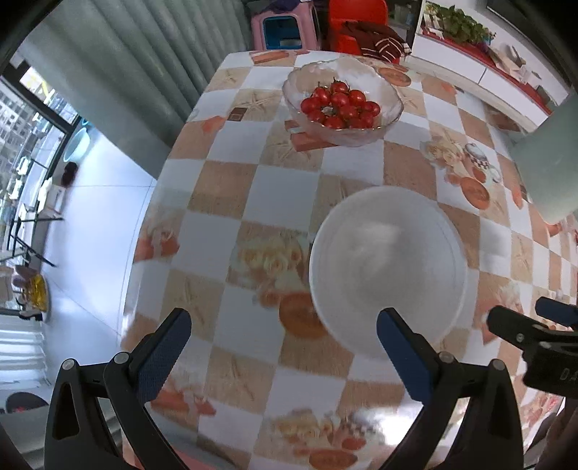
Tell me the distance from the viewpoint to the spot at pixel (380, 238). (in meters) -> Approx. 0.191 m.
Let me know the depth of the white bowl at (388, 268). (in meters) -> Approx. 0.185 m.
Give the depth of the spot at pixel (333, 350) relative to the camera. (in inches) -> Approx. 6.9 in.
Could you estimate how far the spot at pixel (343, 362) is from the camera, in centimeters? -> Approx. 17.3 cm.
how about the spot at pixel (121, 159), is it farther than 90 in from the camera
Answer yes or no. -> No.
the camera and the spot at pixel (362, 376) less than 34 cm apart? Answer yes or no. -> Yes.
